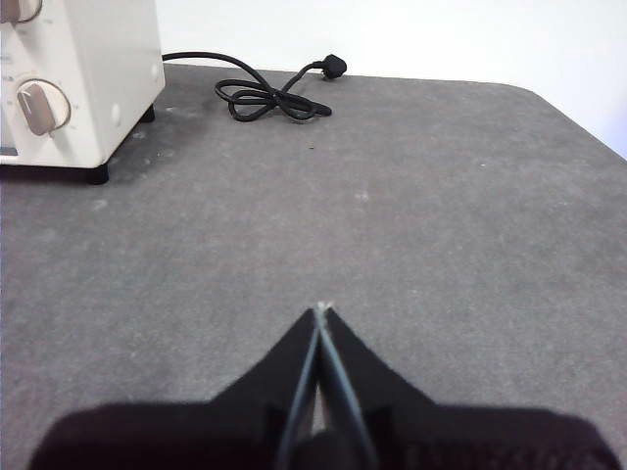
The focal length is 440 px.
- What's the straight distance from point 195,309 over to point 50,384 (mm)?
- They're about 84 millimeters apart.
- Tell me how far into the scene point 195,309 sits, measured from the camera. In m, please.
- That's 0.280 meters.
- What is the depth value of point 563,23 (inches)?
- Depth: 26.4 inches.
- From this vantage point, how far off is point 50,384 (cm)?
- 22.9 centimeters, roughly.
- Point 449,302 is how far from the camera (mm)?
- 305 millimeters or so.
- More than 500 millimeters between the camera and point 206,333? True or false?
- false
